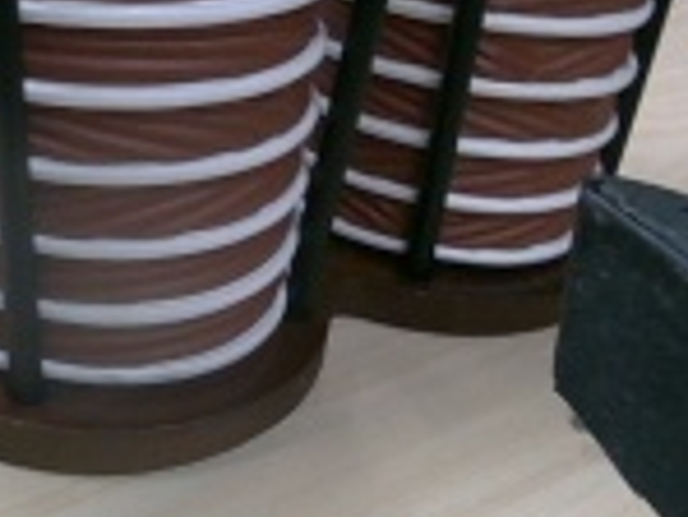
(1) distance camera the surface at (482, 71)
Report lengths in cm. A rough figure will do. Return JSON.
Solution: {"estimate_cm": 23}
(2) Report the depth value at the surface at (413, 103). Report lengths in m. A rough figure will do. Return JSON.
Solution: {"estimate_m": 0.23}
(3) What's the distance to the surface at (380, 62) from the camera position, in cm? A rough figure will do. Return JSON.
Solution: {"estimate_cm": 23}
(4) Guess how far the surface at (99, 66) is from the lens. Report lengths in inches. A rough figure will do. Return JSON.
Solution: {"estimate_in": 6}
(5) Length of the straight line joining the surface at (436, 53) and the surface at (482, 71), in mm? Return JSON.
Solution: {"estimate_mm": 11}
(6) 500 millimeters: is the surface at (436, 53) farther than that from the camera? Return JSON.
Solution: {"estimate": false}
